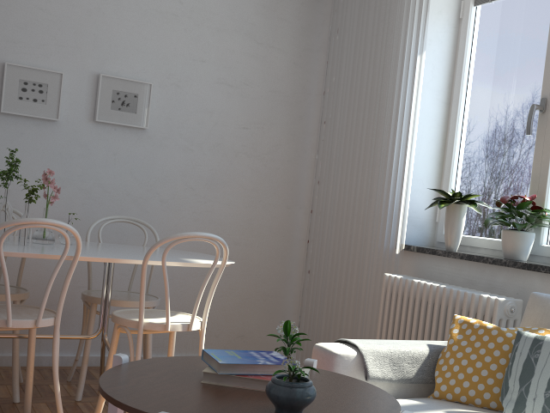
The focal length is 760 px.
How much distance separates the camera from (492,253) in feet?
12.5

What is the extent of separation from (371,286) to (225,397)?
9.35ft

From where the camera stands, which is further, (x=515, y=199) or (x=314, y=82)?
(x=314, y=82)

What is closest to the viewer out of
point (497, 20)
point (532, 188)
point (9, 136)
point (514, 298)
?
point (514, 298)

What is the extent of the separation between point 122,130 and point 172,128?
0.31m

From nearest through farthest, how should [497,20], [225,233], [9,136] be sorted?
[497,20] → [9,136] → [225,233]

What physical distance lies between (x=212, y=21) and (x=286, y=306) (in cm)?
189

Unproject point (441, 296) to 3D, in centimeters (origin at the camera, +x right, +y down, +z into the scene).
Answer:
(77, 42, 349)

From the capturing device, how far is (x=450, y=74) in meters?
4.25

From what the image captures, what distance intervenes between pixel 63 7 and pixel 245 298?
6.79ft

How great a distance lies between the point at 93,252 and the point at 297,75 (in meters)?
2.19

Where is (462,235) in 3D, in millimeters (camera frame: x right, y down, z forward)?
(1008, 156, 4041)

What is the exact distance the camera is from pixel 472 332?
2636mm

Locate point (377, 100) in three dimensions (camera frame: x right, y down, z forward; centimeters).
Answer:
(59, -60, 437)

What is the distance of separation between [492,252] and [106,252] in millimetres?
1901

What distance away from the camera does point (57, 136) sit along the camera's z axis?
14.5ft

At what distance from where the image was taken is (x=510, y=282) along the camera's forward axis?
3.38 meters

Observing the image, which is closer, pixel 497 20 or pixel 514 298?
pixel 514 298

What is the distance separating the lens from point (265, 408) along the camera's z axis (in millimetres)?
1415

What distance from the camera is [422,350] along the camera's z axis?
105 inches

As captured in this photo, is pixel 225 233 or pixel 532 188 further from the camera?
pixel 225 233

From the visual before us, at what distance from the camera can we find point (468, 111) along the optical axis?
416 centimetres

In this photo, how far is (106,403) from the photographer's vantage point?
3.77 metres
